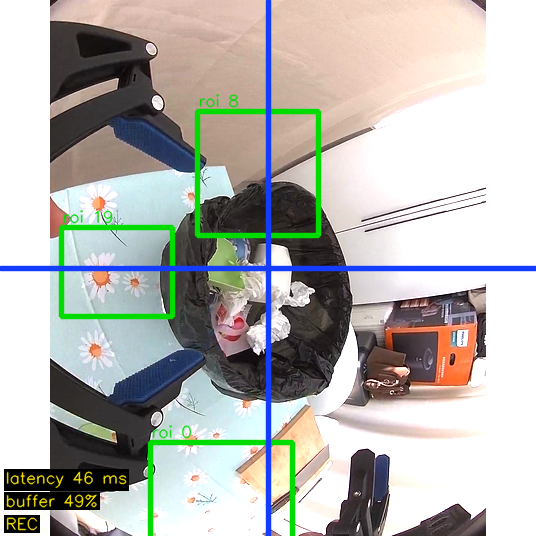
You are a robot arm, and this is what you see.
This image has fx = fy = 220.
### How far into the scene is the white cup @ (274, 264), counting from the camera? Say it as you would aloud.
Thirteen inches.

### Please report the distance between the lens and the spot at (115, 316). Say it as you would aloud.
Ten inches.

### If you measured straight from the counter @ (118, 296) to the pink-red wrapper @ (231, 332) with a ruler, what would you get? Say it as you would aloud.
Seven inches.

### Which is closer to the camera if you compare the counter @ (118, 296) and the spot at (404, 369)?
The counter @ (118, 296).

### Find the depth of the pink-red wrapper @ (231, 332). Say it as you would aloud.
Eleven inches.

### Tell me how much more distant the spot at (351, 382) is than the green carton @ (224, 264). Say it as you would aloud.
Ten inches.

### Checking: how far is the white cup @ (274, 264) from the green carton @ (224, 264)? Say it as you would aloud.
Three inches.

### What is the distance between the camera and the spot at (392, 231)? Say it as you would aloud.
Forty-three inches.

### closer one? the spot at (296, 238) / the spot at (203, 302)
The spot at (203, 302).

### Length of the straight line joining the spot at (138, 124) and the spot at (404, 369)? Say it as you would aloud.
Forty-six inches.

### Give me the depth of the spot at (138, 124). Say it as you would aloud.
Two inches.

